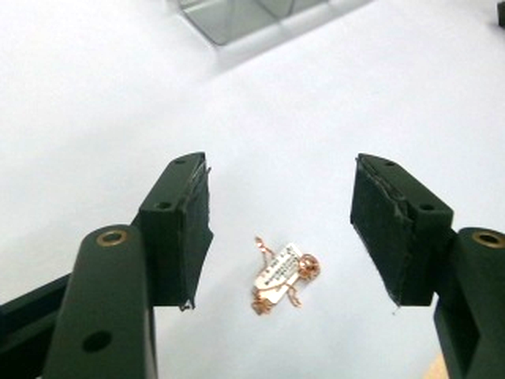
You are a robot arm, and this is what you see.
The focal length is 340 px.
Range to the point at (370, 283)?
181 mm.
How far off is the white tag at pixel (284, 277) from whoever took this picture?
172 mm.
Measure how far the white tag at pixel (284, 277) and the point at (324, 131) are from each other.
103 mm.
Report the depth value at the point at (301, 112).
230 mm.
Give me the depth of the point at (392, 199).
85 mm.
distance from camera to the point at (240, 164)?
202 mm.
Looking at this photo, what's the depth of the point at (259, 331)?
160 mm.
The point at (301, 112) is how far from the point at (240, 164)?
61 mm.
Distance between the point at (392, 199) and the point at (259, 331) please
104 mm.
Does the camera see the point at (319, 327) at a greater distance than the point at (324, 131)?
No.
